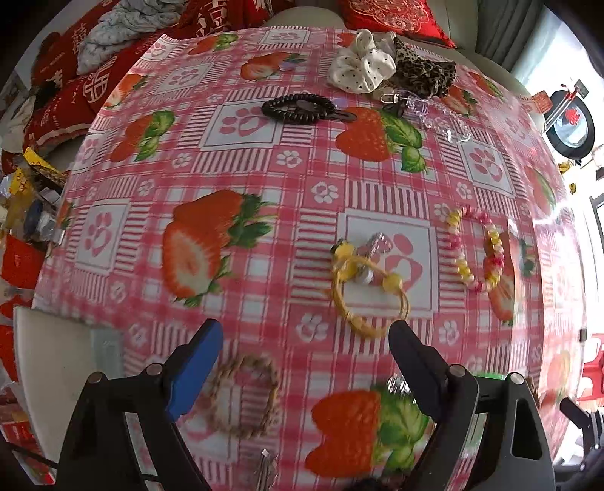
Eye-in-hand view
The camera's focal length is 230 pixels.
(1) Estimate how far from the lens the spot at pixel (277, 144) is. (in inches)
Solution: 7.0 inches.
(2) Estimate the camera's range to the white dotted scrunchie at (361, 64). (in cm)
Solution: 17.1 centimetres.
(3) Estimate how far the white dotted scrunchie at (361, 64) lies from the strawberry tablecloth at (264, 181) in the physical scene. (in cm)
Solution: 16.4 centimetres.
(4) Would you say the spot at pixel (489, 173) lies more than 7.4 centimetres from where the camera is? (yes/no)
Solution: Yes.
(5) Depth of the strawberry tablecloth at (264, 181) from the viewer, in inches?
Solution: 6.6 inches.
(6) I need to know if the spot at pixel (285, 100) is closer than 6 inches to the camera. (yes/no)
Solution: No.
